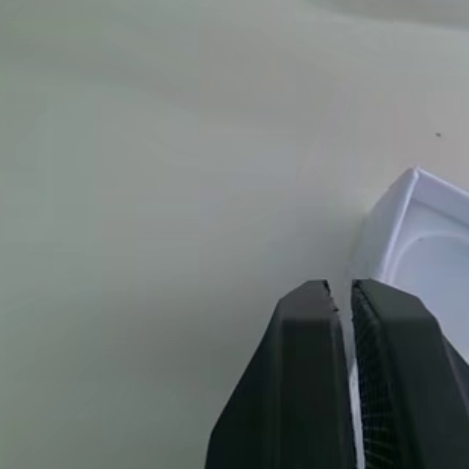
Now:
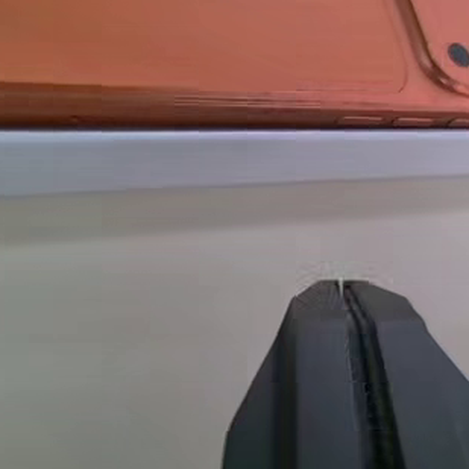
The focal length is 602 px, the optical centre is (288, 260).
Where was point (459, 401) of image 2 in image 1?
on the gripper
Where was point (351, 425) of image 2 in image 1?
on the gripper
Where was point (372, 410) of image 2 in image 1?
on the gripper
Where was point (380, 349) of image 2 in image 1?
on the gripper
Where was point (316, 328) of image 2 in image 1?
on the gripper
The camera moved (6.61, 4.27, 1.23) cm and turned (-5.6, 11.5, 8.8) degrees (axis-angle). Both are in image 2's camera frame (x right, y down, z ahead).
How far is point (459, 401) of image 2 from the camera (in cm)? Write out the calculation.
Match in image 1: it moves with the camera, so can't triangulate
Depth by eye ≈ 6.7 cm
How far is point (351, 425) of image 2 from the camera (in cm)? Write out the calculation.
Match in image 1: it moves with the camera, so can't triangulate
Depth by eye ≈ 6.3 cm
